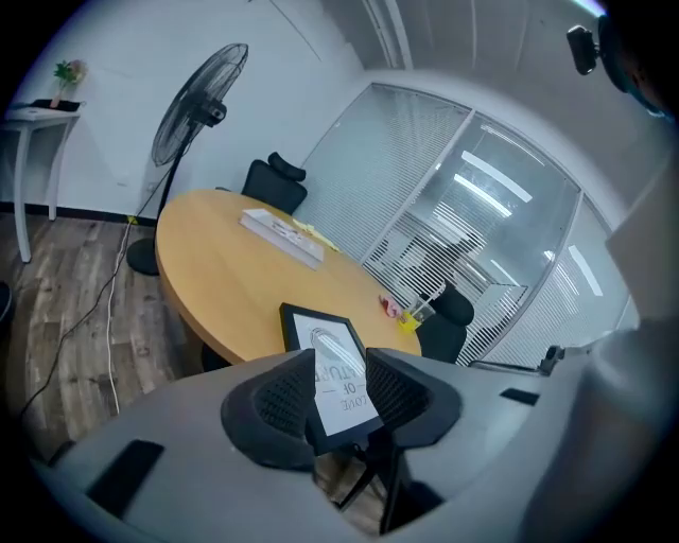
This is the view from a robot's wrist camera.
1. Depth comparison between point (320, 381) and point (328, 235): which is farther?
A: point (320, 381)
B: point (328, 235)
B
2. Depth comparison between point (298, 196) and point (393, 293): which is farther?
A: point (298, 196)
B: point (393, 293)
A
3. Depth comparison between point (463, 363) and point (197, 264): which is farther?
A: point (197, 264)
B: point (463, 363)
B
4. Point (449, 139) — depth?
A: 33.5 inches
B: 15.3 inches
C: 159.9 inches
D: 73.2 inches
A
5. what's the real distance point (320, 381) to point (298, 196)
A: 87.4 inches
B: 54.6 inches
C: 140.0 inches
B
